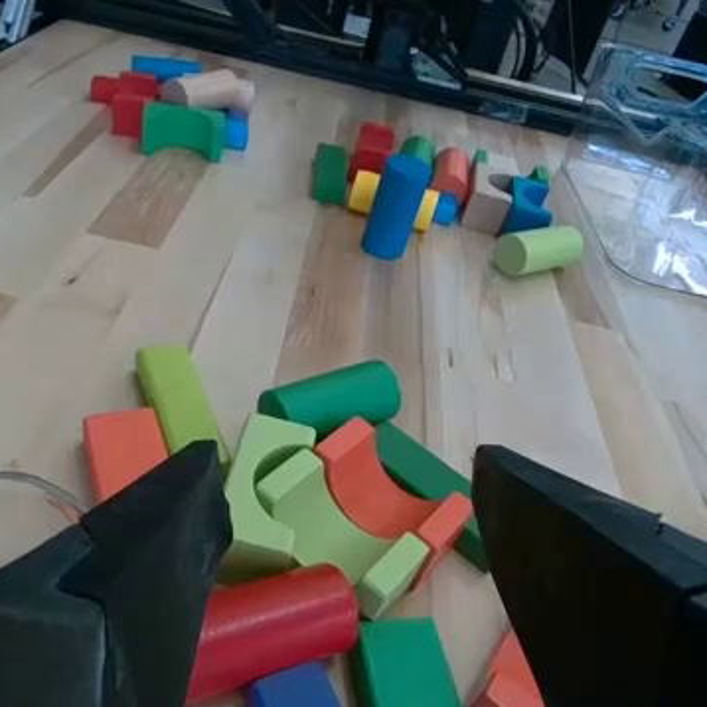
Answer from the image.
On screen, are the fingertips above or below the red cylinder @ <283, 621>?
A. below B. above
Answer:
B
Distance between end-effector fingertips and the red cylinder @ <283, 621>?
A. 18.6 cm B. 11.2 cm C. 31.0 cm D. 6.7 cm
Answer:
B
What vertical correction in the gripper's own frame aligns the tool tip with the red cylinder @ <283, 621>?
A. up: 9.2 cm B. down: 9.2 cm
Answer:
B
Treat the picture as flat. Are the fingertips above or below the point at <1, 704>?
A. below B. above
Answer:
B
